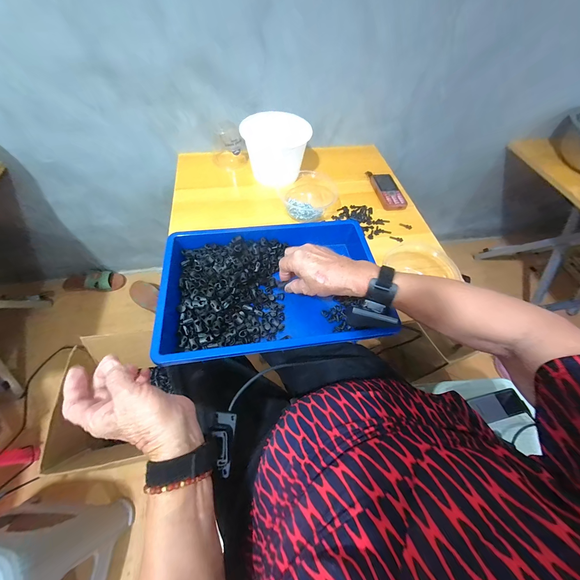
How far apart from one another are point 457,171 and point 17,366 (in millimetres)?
1785

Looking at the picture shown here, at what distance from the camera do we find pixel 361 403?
322 mm

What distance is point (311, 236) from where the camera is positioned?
0.523 metres

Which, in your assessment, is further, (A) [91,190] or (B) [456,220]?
(B) [456,220]

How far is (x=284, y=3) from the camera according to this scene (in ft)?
1.630

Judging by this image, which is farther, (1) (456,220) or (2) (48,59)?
(1) (456,220)

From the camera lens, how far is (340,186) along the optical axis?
650 mm

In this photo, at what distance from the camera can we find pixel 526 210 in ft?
4.194

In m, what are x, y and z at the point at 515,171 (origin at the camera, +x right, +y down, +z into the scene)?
(1.060, -0.557, 1.158)

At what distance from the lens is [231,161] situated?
0.694 metres

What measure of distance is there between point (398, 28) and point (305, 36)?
0.217 meters

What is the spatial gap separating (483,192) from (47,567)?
1724 millimetres

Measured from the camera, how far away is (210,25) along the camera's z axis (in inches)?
20.00

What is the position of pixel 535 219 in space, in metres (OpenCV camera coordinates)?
(1.275, -0.365, 1.277)

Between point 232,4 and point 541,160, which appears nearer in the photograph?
point 232,4

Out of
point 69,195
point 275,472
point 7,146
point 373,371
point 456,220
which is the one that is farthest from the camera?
point 456,220

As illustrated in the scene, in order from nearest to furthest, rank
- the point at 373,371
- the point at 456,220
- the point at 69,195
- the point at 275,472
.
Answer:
the point at 275,472 < the point at 373,371 < the point at 69,195 < the point at 456,220

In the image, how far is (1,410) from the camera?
0.810 meters

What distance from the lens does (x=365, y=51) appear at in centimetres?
58.6

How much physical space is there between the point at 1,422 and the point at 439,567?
1199 mm

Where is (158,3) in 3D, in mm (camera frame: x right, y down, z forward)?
(-254, -554, 477)

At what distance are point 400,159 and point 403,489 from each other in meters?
0.937

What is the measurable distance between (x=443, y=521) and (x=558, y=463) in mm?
119
